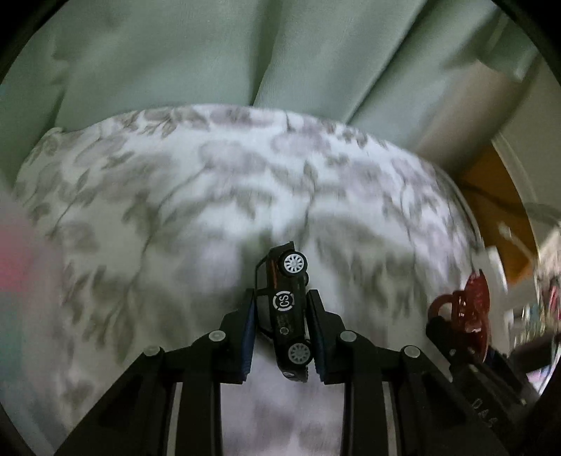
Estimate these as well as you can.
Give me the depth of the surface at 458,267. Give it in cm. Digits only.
17.0

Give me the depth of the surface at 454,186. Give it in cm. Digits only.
22.9

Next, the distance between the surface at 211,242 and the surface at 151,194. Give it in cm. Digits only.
6.6

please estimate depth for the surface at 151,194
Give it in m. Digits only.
0.140

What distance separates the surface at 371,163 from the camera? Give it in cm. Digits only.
21.2

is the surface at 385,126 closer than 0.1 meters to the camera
Nope

